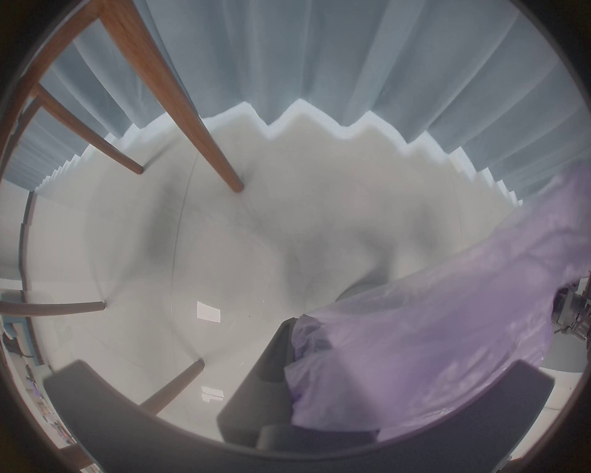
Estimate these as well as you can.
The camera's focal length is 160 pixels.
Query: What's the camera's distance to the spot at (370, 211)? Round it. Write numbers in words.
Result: Thirty-five centimetres
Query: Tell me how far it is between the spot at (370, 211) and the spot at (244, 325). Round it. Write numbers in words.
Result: Thirty-eight centimetres
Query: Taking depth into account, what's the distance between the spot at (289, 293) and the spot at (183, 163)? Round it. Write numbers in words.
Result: Forty-two centimetres
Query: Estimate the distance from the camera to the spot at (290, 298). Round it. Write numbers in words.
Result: Thirty-two centimetres
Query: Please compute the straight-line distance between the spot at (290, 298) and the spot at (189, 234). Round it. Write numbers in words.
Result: Twenty-six centimetres
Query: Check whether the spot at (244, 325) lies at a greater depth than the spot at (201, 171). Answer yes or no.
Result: No
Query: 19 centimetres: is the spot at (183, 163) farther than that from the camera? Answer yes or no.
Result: Yes
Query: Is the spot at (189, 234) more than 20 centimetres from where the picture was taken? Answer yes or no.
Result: Yes
